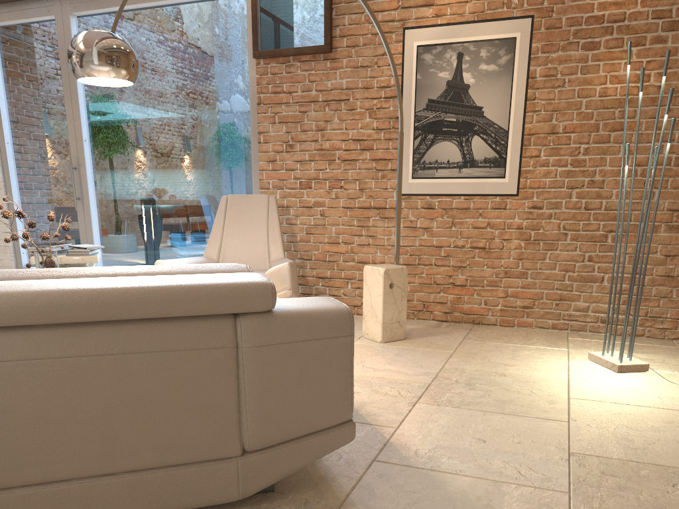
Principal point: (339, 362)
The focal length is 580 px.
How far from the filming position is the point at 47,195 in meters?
5.93

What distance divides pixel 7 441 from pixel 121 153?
4675 mm

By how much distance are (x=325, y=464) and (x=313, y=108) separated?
346 centimetres

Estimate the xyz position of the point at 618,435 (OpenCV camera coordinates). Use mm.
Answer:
(1189, 310, 2460)

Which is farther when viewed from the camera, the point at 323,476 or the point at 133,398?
the point at 323,476

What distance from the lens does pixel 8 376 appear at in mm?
1492

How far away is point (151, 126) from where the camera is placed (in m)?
5.31

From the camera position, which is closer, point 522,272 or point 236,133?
point 522,272

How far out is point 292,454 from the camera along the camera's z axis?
182cm

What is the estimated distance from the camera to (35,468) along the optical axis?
62.1 inches

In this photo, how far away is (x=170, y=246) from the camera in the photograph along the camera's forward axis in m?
5.56

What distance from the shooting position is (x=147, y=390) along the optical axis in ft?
5.31

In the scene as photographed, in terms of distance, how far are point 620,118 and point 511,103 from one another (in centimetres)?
74

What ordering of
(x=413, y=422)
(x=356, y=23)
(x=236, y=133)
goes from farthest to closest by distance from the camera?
1. (x=236, y=133)
2. (x=356, y=23)
3. (x=413, y=422)

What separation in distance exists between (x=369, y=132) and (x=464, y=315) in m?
1.62

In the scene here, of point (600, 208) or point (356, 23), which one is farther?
point (356, 23)

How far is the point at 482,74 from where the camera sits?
4128 mm

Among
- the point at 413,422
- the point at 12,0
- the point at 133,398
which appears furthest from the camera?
the point at 12,0

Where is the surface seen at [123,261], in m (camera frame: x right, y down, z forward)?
(-2.17, -1.01, 5.80)

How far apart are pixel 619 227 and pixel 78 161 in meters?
4.87

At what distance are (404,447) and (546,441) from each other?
60 cm

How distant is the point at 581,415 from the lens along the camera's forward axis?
8.78ft

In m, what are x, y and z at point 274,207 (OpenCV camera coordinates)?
(-0.53, -1.25, 4.66)
